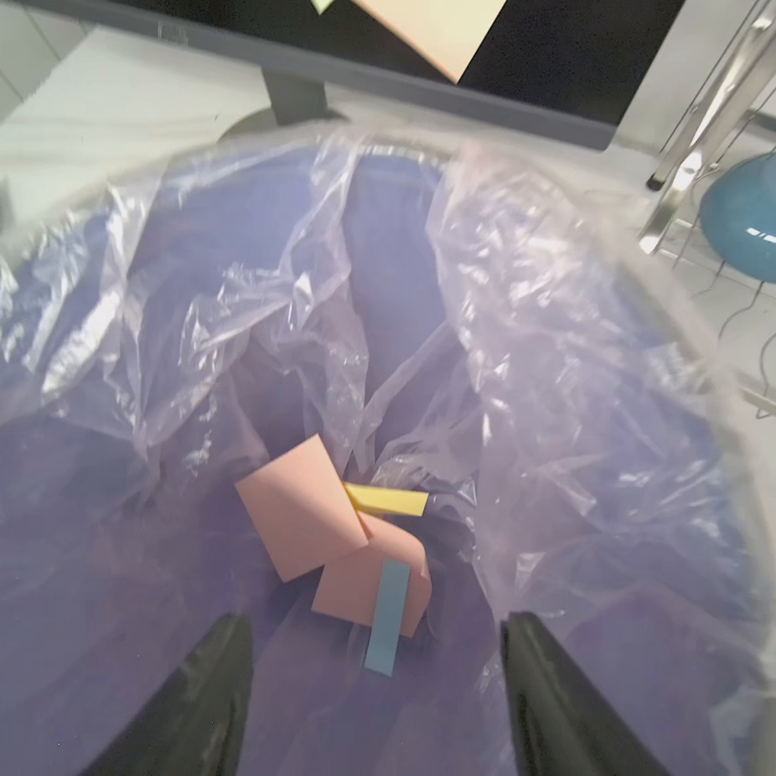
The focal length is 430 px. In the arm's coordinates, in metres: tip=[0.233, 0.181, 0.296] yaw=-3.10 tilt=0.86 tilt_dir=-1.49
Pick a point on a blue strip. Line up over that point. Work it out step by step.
Blue strip: pixel (388, 618)
Where the gripper would land: (393, 602)
Error right in the picture ≈ -0.003 m
Error up in the picture ≈ -0.009 m
Picture right, in the arm's axes = (cos(yaw), sin(yaw)) = (cos(-3.10), sin(-3.10)) = (-0.999, -0.042)
Picture up, in the arm's axes = (-sin(yaw), cos(yaw)) = (0.042, -0.999)
Move = error right × picture right + error up × picture up = -0.003 × (-0.999, -0.042) + (-0.009) × (0.042, -0.999) = (0.003, 0.009) m
Goal = tip + move = (0.233, 0.181) + (0.003, 0.009) = (0.236, 0.190) m
Length of the move = √(0.003² + 0.009²) = 0.009 m
Lined up already (within 0.02 m)? 0.009 < 0.02, so yes
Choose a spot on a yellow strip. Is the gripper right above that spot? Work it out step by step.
Yellow strip: pixel (390, 500)
Where the gripper would land: (393, 602)
Error right in the picture ≈ -0.002 m
Error up in the picture ≈ 0.057 m
Picture right, in the arm's axes = (cos(yaw), sin(yaw)) = (cos(-3.10), sin(-3.10)) = (-0.999, -0.042)
Picture up, in the arm's axes = (-sin(yaw), cos(yaw)) = (0.042, -0.999)
Move = error right × picture right + error up × picture up = -0.002 × (-0.999, -0.042) + 0.057 × (0.042, -0.999) = (0.004, -0.057) m
Goal = tip + move = (0.233, 0.181) + (0.004, -0.057) = (0.237, 0.124) m
Length of the move = √(0.004² + (-0.057)²) = 0.057 m
Lined up (within 0.02 m)? 0.057 ≥ 0.02, so no
